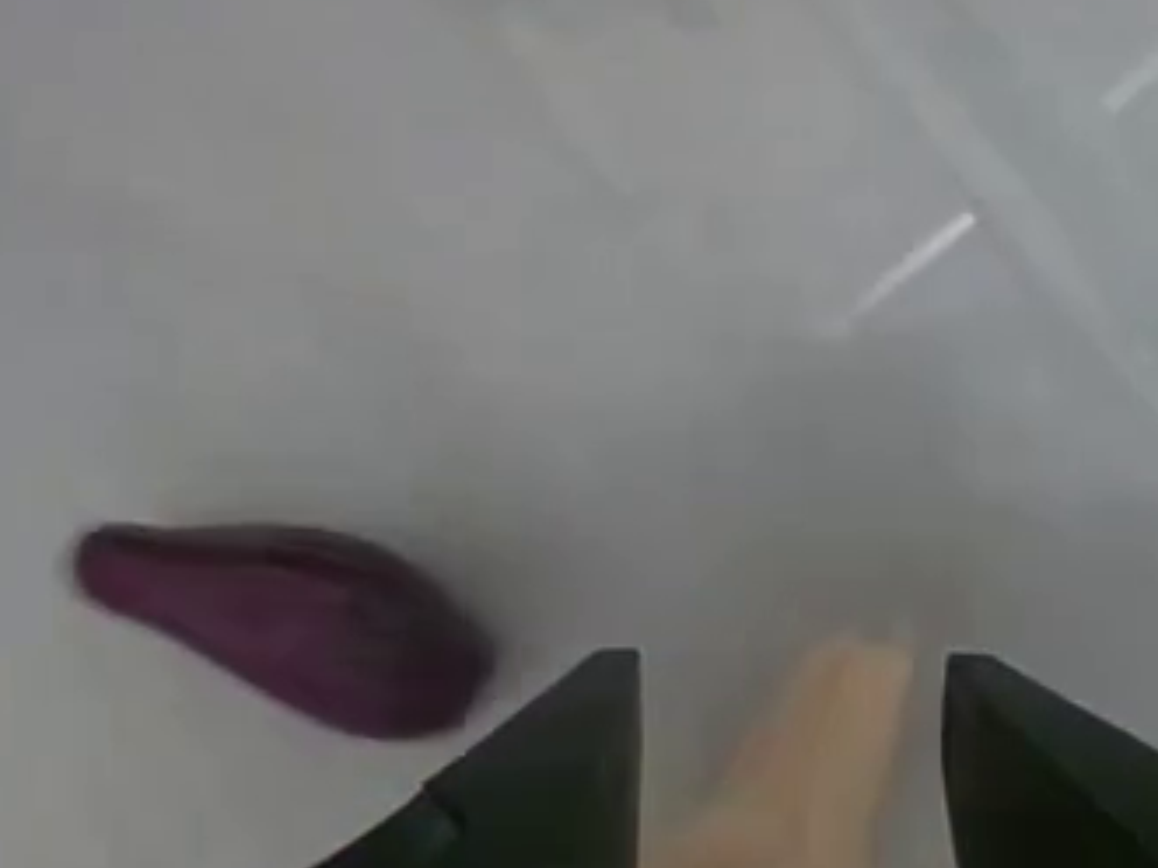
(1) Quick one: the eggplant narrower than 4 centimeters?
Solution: yes
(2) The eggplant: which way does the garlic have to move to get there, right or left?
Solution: left
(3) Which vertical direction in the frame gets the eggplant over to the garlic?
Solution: down
